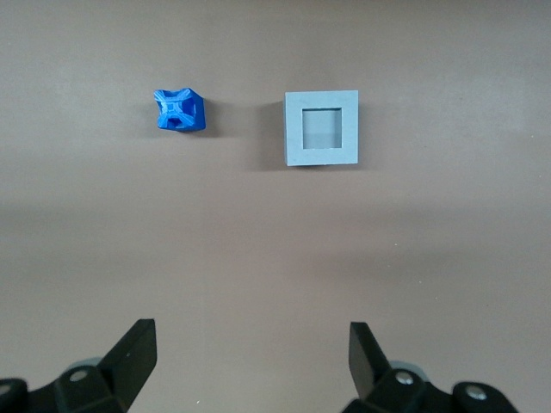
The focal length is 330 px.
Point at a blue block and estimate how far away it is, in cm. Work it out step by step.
Position in the image: (181, 107)
Edge pixels: (178, 90), (181, 131)
Span in pixels = √((181 - 178)² + (131 - 90)²) = 41 px
Physical span ≈ 5.1 cm
Depth = focal length · physical span / span in pixels = 330 · 5.1 / 41 = 41.0 cm
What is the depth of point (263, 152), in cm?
49.3
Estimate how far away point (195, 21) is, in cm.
45.6
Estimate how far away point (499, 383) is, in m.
0.582
